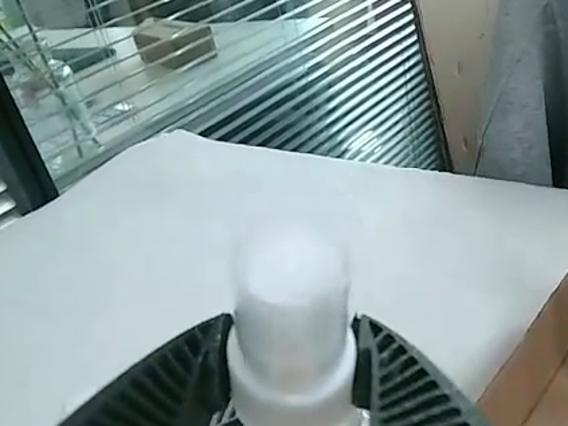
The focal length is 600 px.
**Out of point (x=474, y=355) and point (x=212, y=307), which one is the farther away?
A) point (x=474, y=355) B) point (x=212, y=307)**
B

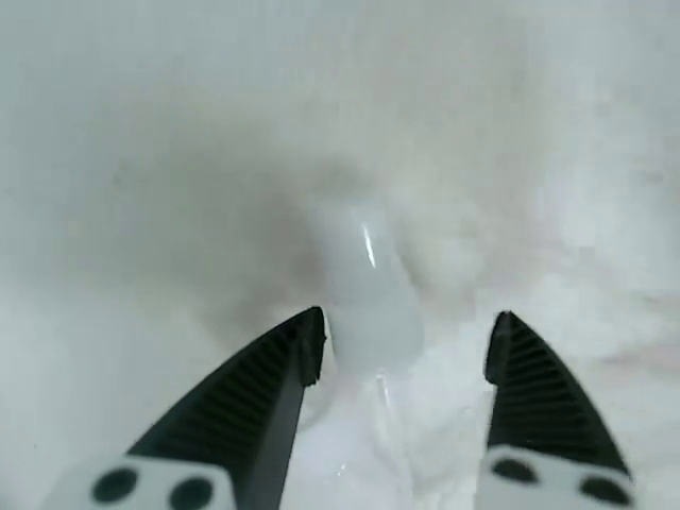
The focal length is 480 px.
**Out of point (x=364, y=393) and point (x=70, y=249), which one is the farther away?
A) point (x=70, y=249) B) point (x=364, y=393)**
B

